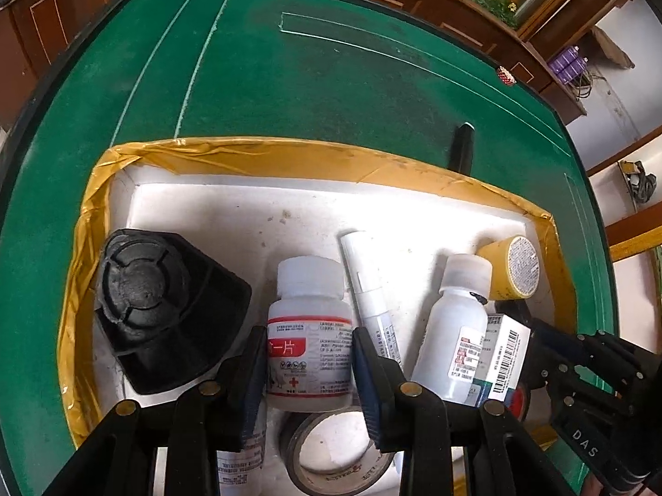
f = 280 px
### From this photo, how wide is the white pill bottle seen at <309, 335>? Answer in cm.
about 3cm

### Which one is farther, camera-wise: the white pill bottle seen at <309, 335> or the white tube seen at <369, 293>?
the white tube

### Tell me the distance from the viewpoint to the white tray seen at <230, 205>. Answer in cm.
about 13cm

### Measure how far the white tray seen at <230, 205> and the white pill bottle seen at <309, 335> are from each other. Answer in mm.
about 75mm

